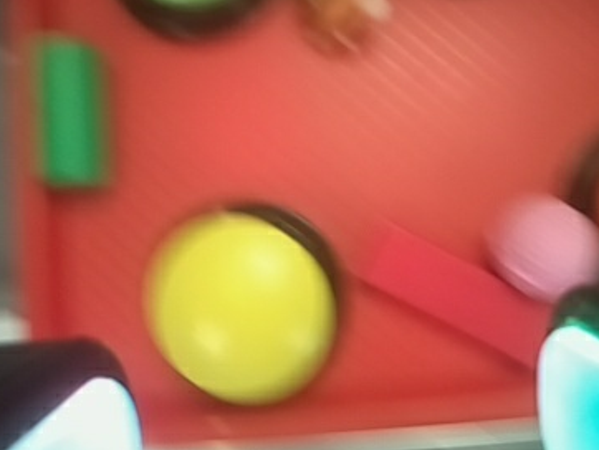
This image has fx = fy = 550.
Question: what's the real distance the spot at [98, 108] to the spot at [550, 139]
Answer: 0.207 metres.

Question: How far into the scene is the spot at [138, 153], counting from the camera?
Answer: 0.257 metres.

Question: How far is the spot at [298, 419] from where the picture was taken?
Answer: 0.244 metres.

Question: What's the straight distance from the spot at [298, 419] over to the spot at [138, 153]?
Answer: 0.140 metres.

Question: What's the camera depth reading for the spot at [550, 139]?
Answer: 0.245 metres.

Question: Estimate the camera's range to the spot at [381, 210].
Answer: 0.249 metres.

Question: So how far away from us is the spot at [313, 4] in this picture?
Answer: 0.234 metres.

